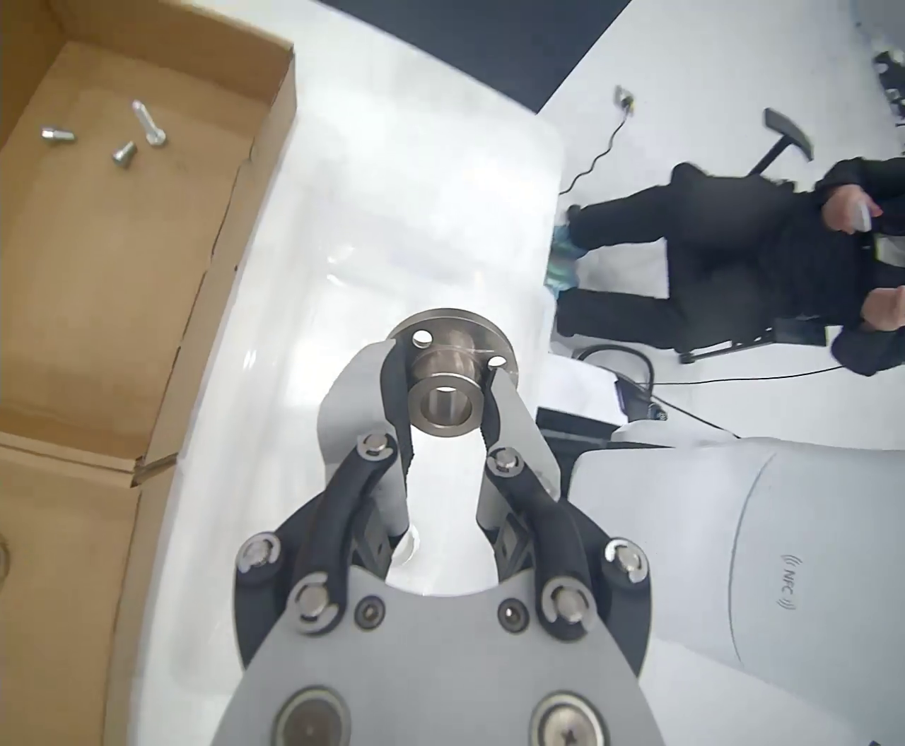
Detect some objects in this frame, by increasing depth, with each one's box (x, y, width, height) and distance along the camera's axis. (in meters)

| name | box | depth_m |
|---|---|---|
| silver bolt | [273, 687, 78, 59] | 0.046 |
| silver bolt | [531, 692, 74, 54] | 0.047 |
| silver bolt | [296, 585, 33, 35] | 0.058 |
| silver bolt | [554, 587, 35, 37] | 0.059 |
| silver bolt | [497, 598, 33, 36] | 0.061 |
| silver bolt | [354, 596, 32, 35] | 0.061 |
| silver bolt | [236, 532, 45, 42] | 0.072 |
| silver bolt | [604, 538, 45, 46] | 0.074 |
| silver bolt | [363, 434, 25, 22] | 0.083 |
| silver bolt | [488, 448, 34, 29] | 0.088 |
| silver bolt | [112, 141, 25, 28] | 0.242 |
| silver bolt | [132, 100, 35, 47] | 0.249 |

